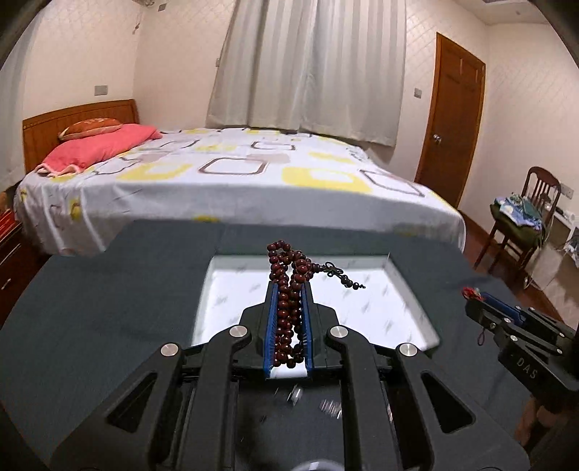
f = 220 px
which one closer to camera, the surface at (321,72) or the surface at (112,144)? Answer: I'd say the surface at (112,144).
Camera distance of the surface at (469,184)? Answer: 2.03 m from the camera.
Of the surface at (322,119) and the surface at (256,204), which is a longer way from the camera? Answer: Probably the surface at (322,119).
Checking: how far is the surface at (321,72) from the surface at (469,184)? Answer: They're about 2.15 m apart.
Could you estimate how far the surface at (253,100) is from the camera? Answer: About 1.58 m from the camera.
Could you estimate how far the surface at (423,175) is from the camera? Answer: Somewhere near 2.01 m.
Not the pixel distance, the real one: how far is the surface at (322,119) from the surface at (256,204)? Answer: About 1.46 m.
Q: distance between the surface at (423,175) and the surface at (112,144)? Answer: They're about 2.67 m apart.
